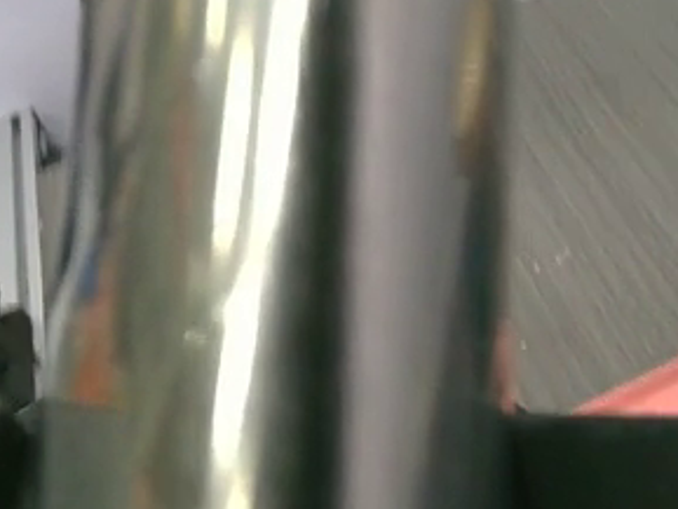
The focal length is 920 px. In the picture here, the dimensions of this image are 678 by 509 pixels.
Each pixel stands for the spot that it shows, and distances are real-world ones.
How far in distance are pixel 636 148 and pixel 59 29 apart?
1.467ft

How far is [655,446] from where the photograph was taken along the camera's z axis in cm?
3.5

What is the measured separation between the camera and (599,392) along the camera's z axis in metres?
0.52

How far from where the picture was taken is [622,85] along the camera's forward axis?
0.65m

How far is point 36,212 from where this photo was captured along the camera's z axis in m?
0.69

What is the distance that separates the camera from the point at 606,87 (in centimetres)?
64.9

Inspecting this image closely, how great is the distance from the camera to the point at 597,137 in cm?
62.4

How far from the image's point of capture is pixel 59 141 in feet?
2.59

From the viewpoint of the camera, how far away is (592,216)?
0.59m

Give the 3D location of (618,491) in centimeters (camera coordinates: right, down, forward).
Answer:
(1.0, 0.8, 3.4)

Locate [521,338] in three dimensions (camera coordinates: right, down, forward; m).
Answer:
(0.106, 0.048, 0.545)

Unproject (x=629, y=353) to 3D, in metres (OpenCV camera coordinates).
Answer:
(0.163, 0.054, 0.526)

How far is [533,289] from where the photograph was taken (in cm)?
56.3
